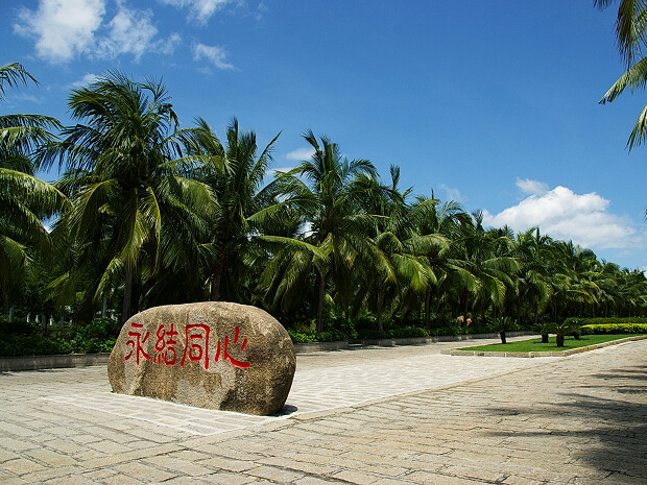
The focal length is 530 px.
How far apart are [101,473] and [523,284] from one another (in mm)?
40137

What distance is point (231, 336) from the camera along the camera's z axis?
287 inches

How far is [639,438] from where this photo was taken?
19.2ft

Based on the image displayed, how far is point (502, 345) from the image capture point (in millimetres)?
21891

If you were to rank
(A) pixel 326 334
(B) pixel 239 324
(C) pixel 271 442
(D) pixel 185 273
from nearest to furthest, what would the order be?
(C) pixel 271 442
(B) pixel 239 324
(D) pixel 185 273
(A) pixel 326 334

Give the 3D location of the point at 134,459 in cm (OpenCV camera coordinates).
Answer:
(-176, 202, 495)

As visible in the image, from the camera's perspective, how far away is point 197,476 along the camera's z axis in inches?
175

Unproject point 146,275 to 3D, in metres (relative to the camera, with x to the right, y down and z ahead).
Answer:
(-6.55, 1.24, 19.72)

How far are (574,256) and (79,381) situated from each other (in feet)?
172

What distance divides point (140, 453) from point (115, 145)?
475 inches

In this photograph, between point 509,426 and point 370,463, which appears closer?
point 370,463

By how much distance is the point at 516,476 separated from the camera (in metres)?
4.38

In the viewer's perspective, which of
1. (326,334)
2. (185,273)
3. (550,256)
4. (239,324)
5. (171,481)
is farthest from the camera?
(550,256)

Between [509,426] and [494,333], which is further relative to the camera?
[494,333]

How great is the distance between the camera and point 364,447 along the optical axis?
5.43 meters

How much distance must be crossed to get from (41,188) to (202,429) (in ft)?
27.8

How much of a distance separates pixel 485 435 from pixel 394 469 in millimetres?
1869

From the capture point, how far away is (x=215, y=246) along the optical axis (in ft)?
61.6

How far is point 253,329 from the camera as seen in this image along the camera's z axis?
718cm

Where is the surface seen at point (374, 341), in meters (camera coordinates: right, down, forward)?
(2.54, 4.98, 26.77)

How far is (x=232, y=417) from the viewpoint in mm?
6883

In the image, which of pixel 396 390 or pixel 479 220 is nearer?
pixel 396 390

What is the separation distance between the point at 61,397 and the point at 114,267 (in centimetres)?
772
